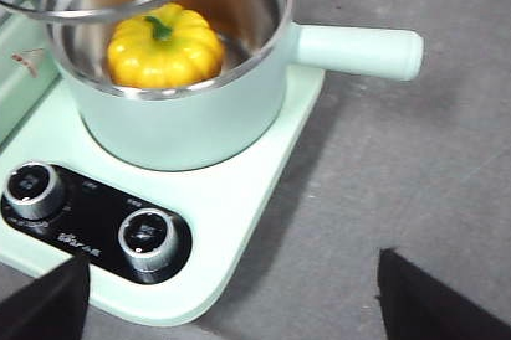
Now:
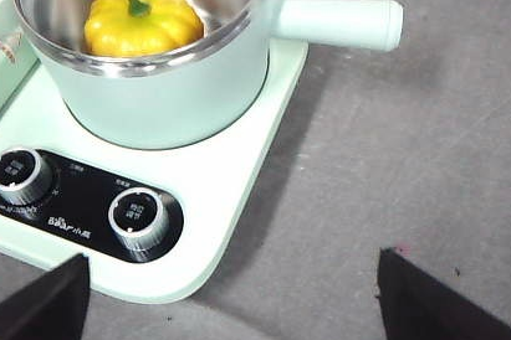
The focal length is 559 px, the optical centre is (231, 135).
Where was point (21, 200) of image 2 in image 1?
[33, 214]
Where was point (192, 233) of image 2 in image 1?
[199, 257]
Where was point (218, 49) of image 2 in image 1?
[238, 76]
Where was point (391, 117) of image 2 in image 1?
[403, 150]
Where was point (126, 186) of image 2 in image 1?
[137, 206]
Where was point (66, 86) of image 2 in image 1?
[85, 104]
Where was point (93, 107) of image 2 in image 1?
[110, 126]
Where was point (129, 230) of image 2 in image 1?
[139, 250]
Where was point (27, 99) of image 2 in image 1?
[45, 114]
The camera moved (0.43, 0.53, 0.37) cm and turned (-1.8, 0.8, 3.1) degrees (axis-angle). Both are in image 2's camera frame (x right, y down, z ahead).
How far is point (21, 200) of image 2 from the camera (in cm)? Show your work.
Match in image 1: (33, 214)
Lens distortion: small
Without the rotation = (33, 214) rotated by (1.8, -0.8, -3.1) degrees = (29, 207)
Disparity in x = 29 − 21 = 8 px, too small to triangulate
Depth by eye ≈ 34.8 cm
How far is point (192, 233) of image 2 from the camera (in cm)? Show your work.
Match in image 1: (199, 257)
Lens distortion: small
Without the rotation = (199, 257) rotated by (1.8, -0.8, -3.1) degrees = (198, 241)
Disparity in y = 241 − 233 = 8 px, too small to triangulate
Depth by eye ≈ 33.9 cm
